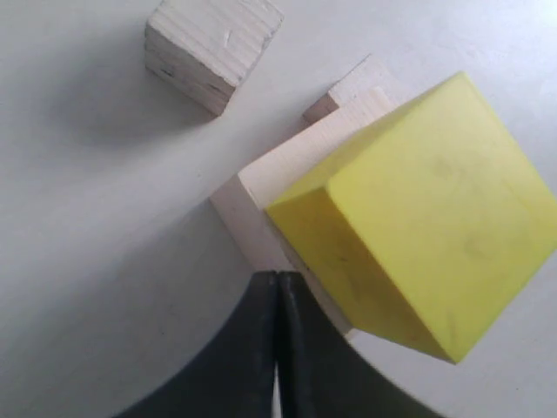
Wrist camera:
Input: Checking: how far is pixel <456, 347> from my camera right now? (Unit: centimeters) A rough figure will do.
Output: 12
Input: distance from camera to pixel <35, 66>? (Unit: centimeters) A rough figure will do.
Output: 22
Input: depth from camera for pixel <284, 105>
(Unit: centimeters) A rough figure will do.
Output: 26
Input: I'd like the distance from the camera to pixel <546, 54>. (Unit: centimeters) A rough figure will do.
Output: 33
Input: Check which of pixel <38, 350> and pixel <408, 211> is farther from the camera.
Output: pixel <38, 350>
